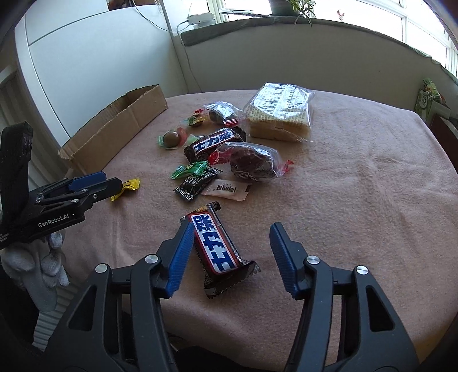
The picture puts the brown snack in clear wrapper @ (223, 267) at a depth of 4.3 inches.
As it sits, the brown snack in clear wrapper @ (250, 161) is 1.3 inches tall.
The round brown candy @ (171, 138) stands 0.6 inches high.
